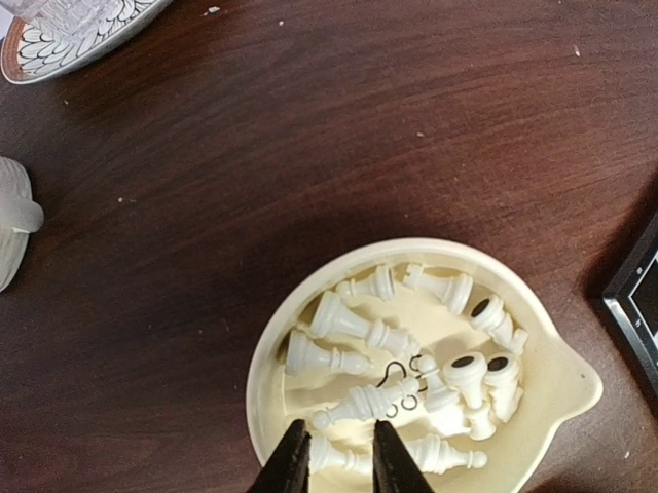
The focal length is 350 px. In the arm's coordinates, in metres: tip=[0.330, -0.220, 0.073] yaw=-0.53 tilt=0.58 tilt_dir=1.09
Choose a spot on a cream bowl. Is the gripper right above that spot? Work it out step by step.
Cream bowl: at (262, 359)
Going straight down, the gripper lands at: (346, 399)
Error right in the image ~ -0.031 m
Error up in the image ~ 0.019 m
Image right, in the arm's axes = (cos(yaw), sin(yaw)) = (cos(-0.53), sin(-0.53)) = (0.863, -0.506)
Image up, in the arm's axes = (-sin(yaw), cos(yaw)) = (0.506, 0.863)
Move = error right * image right + error up * image up = -0.031 * (0.863, -0.506) + 0.019 * (0.506, 0.863) = (-0.017, 0.032) m
Goal = tip + move = (0.330, -0.220) + (-0.017, 0.032) = (0.313, -0.188) m
Distance to move = sqrt((-0.017)**2 + 0.032**2) = 0.036 m
Lined up (within 0.02 m)? 0.036 >= 0.02, so no
